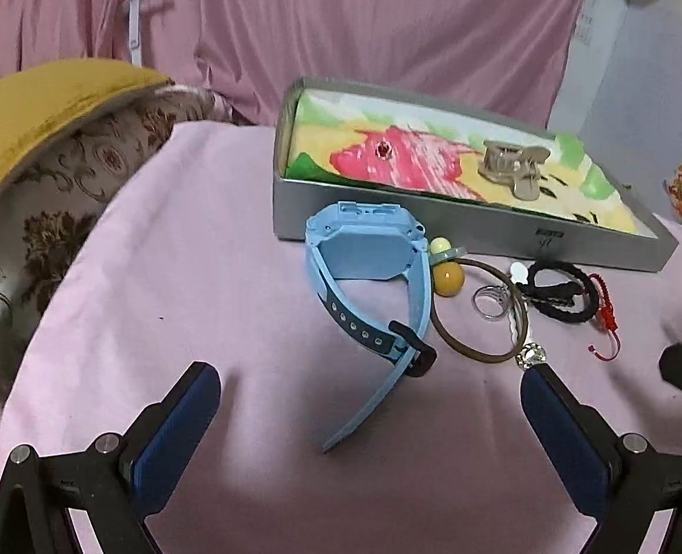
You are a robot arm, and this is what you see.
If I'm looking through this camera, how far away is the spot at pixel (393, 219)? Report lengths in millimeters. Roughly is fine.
Estimated at 154 mm.
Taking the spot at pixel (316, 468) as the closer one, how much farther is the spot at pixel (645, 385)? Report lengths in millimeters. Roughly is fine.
About 40 mm.
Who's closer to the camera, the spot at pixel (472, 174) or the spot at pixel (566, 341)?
The spot at pixel (566, 341).
